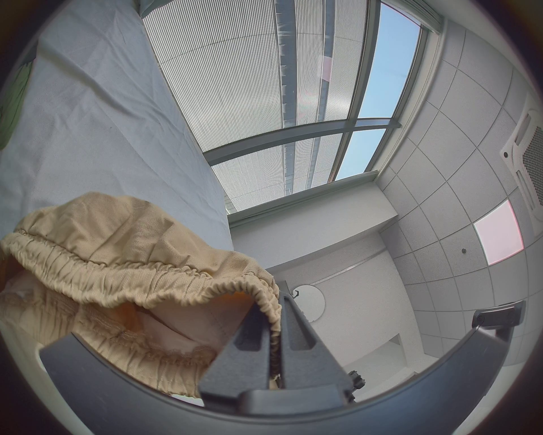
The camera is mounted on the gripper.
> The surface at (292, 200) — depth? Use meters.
Estimated at 2.17 meters.
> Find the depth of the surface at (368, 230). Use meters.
Looks like 2.13 meters.
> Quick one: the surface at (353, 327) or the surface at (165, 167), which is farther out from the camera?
Looks like the surface at (353, 327).
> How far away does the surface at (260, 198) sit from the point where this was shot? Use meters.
Estimated at 2.09 meters.
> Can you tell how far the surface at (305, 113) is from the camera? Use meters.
Maybe 1.26 meters.
